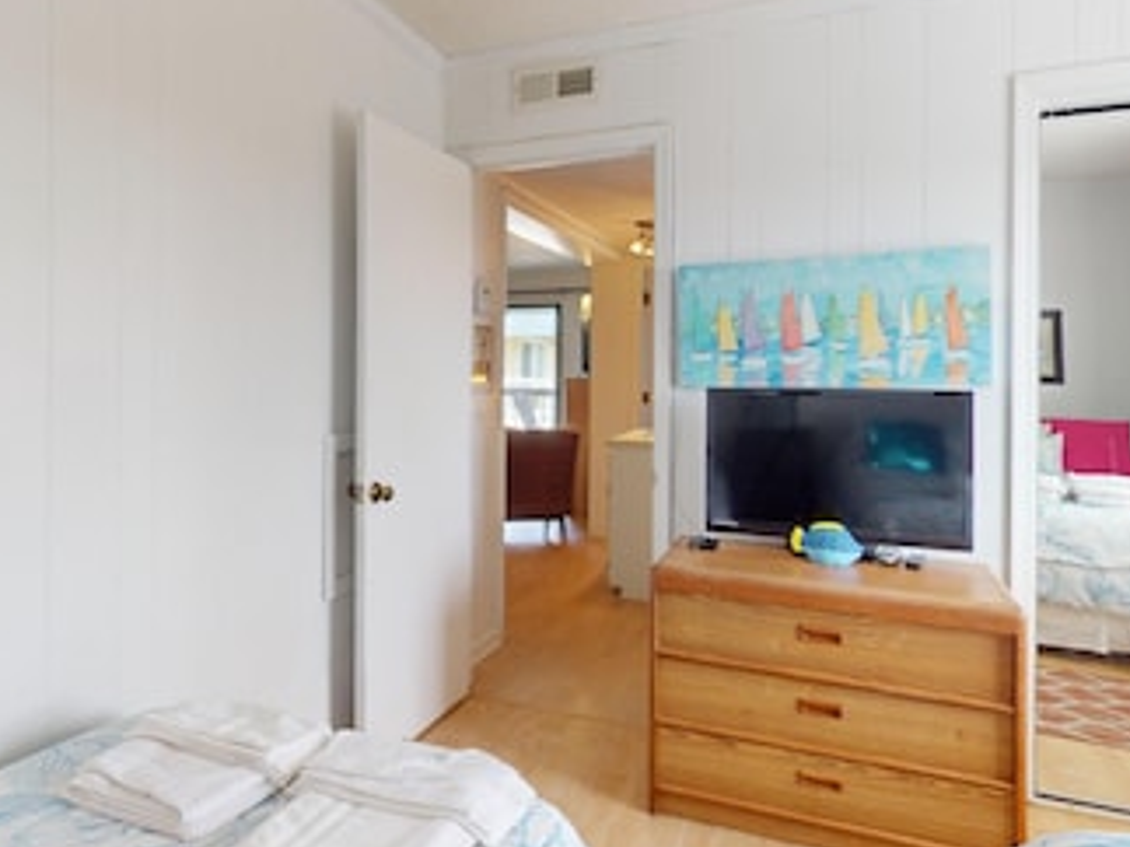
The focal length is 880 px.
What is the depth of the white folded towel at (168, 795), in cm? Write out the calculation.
Edge pixels: (81, 764), (249, 812)
True size: about 26.9 cm
Size in the image = sqrt((249 - 81)^2 + (812 - 764)^2) = 175 px
Depth = focal length * true size / size in the image = 880 * 26.9 / 175 = 135.3 cm
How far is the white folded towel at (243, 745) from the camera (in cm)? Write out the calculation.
Edge pixels: (146, 712), (301, 766)
True size: about 28.5 cm
Size in the image = sqrt((301 - 146)^2 + (766 - 712)^2) = 164 px
Depth = focal length * true size / size in the image = 880 * 28.5 / 164 = 152.9 cm
